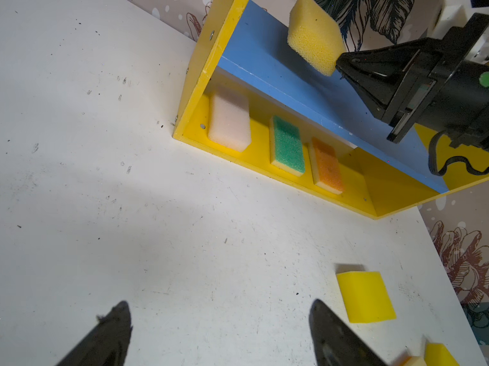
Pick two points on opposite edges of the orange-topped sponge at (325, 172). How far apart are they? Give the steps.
Actual size ≈ 11.8 cm
Edges: (319, 140), (330, 192)
Apparent size = √((330 − 319)² + (192 − 140)²) = 53 px
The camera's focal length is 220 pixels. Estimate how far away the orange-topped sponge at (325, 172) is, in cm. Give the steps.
Depth = focal length × actual size / apparent size = 220 × 11.8 / 53 = 49.0 cm
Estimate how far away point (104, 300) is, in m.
0.212
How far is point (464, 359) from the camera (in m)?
0.442
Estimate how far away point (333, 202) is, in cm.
46.2
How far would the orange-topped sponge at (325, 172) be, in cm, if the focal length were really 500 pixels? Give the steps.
Depth = focal length × actual size / apparent size = 500 × 11.8 / 53 = 111.3 cm
